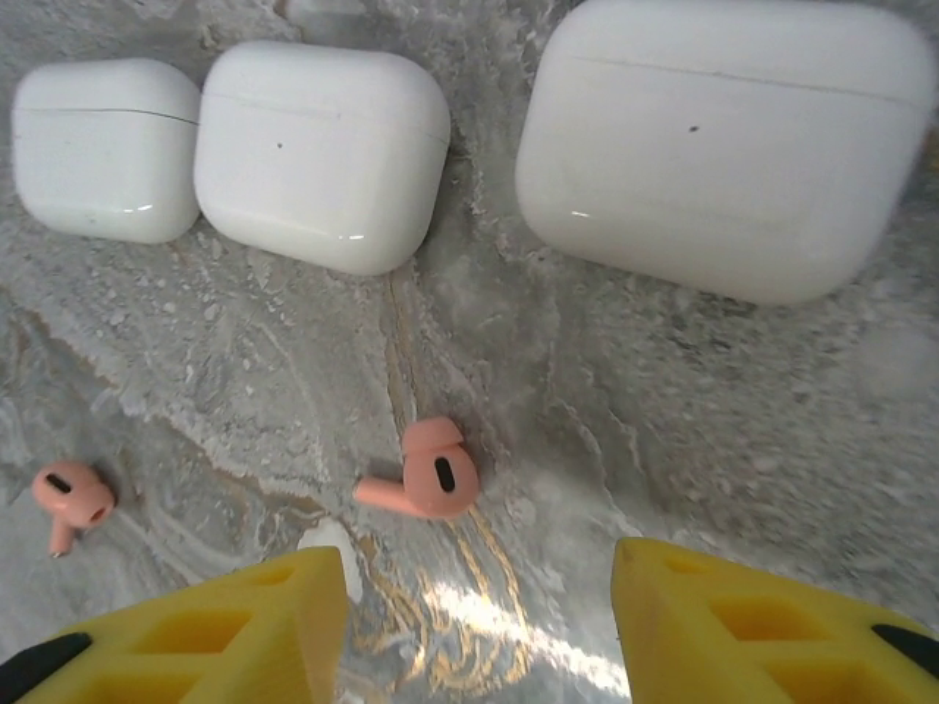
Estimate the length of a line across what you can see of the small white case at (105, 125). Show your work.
Physical span ~ 4.3 cm
Endpoints: (104, 237), (106, 60)
Span in pixels = sqrt((106 - 104)**2 + (237 - 60)**2) = 177 px
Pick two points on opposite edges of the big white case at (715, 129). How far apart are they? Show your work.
Physical span ~ 5.9 cm
Endpoints: (534, 83), (908, 179)
Span in pixels = sqrt((908 - 534)**2 + (179 - 83)**2) = 386 px
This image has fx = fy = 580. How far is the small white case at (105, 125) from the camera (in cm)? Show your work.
Distance from the camera = focal length * physical span / span in pixels = 580 * 4.3 / 177 = 14.1 cm
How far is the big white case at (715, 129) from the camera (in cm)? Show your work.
Distance from the camera = focal length * physical span / span in pixels = 580 * 5.9 / 386 = 8.9 cm
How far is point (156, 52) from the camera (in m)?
0.157
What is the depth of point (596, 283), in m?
0.113
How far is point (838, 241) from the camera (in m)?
0.082
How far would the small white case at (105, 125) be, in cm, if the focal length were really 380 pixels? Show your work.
Distance from the camera = focal length * physical span / span in pixels = 380 * 4.3 / 177 = 9.2 cm
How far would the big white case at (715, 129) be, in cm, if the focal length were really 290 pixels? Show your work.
Distance from the camera = focal length * physical span / span in pixels = 290 * 5.9 / 386 = 4.4 cm
